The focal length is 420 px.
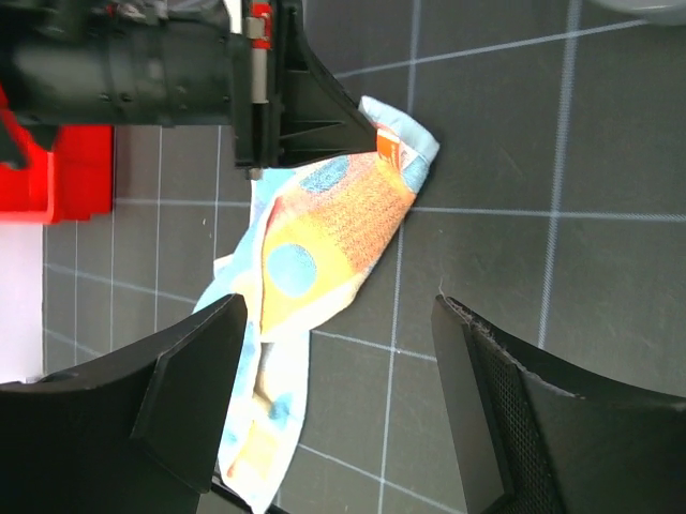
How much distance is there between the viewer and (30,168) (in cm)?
67.8

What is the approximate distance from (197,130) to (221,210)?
0.312 feet

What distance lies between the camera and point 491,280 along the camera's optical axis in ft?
0.92

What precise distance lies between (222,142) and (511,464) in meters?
0.41

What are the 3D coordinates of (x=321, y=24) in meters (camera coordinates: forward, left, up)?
(0.354, 0.020, 0.198)

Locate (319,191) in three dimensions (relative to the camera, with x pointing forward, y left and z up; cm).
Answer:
(32.2, 1.9, 5.0)

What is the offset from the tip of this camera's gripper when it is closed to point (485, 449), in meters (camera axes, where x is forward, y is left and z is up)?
(-0.051, -0.036, -0.028)

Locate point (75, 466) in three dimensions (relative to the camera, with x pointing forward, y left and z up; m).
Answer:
(0.061, 0.040, -0.031)

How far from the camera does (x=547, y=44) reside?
0.846 ft

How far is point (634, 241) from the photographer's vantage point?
0.24 meters

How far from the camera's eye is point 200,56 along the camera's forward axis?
0.669ft

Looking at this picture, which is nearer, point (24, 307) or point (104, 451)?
point (104, 451)

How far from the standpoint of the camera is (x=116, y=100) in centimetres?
20.3

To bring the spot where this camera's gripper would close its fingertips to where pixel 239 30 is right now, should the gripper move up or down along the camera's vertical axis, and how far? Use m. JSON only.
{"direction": "up", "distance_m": 0.122}

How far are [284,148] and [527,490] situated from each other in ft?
0.76

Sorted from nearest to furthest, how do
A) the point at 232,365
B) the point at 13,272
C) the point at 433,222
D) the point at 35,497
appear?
the point at 35,497
the point at 232,365
the point at 433,222
the point at 13,272

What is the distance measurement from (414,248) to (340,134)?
100mm

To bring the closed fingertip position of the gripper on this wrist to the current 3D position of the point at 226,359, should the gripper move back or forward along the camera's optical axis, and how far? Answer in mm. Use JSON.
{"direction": "back", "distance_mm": 22}

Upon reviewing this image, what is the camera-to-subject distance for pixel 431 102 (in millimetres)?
301

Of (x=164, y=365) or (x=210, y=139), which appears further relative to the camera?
(x=210, y=139)

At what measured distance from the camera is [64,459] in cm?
5.9

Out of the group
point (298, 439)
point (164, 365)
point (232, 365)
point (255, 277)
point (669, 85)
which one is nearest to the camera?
point (164, 365)

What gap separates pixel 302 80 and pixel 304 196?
0.335 feet

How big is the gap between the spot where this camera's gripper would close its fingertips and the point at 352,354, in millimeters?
208

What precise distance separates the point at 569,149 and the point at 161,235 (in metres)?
0.43

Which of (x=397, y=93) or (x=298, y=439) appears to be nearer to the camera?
(x=397, y=93)

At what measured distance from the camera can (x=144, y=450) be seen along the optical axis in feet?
0.26
